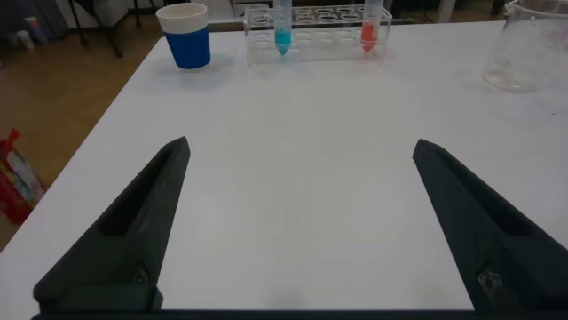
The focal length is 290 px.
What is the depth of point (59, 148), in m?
1.47
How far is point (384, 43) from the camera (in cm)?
50.7
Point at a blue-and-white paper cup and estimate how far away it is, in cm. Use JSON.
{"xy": [182, 18], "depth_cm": 41.4}
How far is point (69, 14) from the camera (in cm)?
266.7
